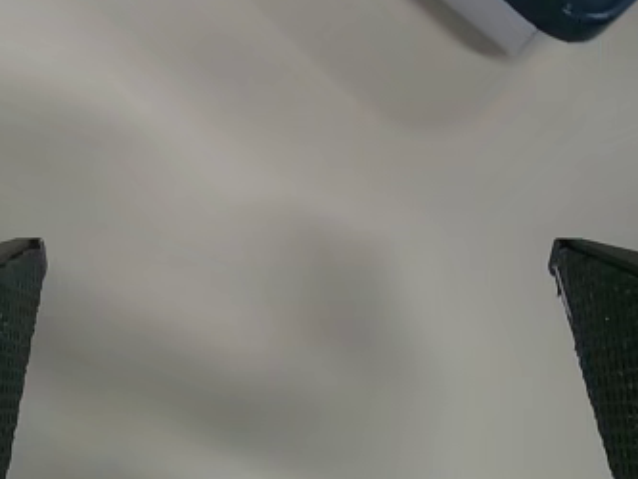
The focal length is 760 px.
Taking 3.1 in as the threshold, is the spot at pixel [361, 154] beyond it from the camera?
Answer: Yep.
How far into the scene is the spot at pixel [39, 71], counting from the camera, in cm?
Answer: 15.1 cm.
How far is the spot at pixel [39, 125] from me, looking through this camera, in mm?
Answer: 145 mm.
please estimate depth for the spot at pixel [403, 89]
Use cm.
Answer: 18.0 cm.
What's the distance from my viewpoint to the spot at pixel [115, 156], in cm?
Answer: 14.8 cm.
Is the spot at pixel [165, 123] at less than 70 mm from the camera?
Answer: Nope.
